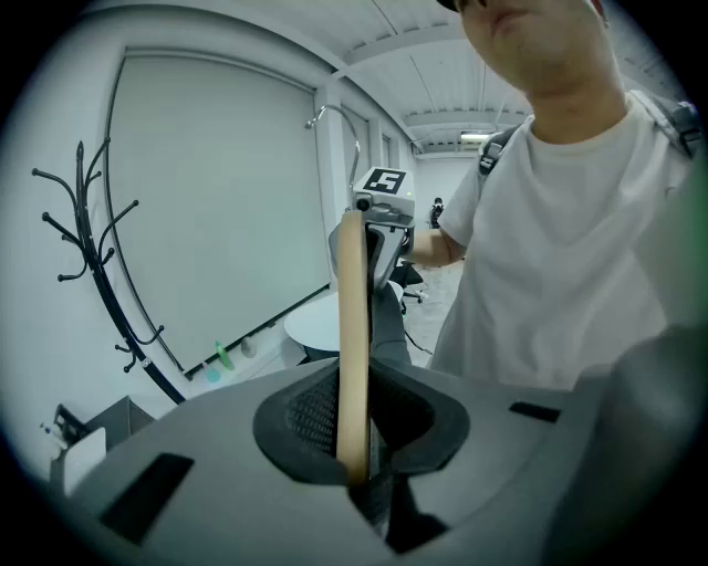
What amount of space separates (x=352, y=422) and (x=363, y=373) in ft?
0.10

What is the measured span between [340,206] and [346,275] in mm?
1652

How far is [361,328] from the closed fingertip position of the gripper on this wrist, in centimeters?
2.9

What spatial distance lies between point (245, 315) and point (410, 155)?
4363mm

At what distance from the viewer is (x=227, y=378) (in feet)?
2.73

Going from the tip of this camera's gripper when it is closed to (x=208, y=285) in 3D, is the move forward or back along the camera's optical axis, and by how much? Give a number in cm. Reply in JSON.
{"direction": "forward", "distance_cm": 74.3}

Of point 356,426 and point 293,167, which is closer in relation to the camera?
point 356,426

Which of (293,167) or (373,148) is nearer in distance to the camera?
(293,167)

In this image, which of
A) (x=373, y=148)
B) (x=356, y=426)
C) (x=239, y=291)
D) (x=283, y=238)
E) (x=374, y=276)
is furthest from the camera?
(x=373, y=148)

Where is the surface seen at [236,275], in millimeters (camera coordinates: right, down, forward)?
(-821, -29, 1008)

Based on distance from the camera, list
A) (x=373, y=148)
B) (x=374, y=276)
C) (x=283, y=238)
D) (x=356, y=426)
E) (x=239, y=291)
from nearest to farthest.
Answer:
(x=356, y=426)
(x=374, y=276)
(x=239, y=291)
(x=283, y=238)
(x=373, y=148)

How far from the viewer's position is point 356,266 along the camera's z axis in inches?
3.93

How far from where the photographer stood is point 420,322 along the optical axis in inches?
76.07

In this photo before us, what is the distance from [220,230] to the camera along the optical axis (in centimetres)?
86.2

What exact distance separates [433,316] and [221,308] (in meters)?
2.20

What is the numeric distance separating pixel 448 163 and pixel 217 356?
5292mm

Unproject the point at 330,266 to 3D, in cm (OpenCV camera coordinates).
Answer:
(-28.5, -14.8, 187.5)

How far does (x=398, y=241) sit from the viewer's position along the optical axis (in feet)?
0.67

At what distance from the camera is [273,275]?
1.28m

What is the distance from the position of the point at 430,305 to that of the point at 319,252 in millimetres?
1665

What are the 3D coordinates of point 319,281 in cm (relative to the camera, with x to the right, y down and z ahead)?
(-38.8, 1.5, 176.5)

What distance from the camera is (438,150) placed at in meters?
3.35

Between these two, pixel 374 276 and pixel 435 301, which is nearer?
pixel 374 276

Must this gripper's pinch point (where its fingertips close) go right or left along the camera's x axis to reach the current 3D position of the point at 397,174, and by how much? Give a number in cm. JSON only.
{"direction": "right", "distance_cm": 5.8}

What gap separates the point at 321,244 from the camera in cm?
169.6

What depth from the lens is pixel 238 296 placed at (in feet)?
3.42

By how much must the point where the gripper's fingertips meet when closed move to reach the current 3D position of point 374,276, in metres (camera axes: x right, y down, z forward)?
(0.011, -0.056, 0.055)
